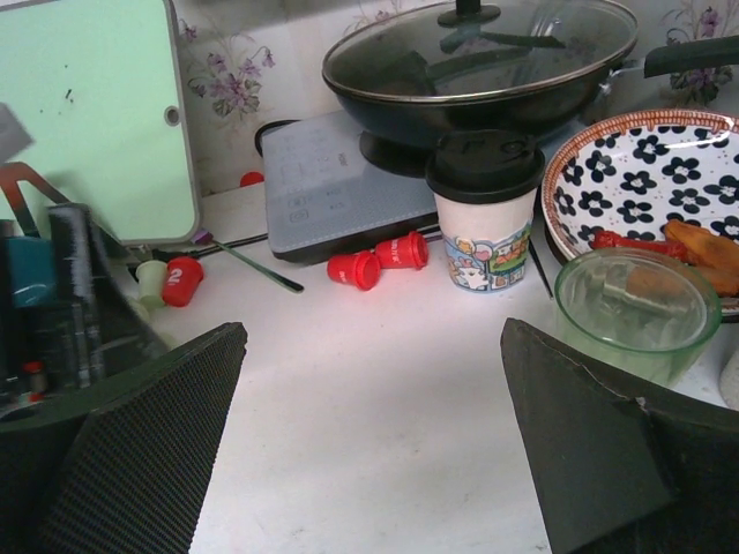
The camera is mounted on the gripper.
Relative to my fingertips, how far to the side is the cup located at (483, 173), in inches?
right by 3.2 in
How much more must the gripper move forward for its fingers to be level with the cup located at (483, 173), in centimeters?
~17.4 cm
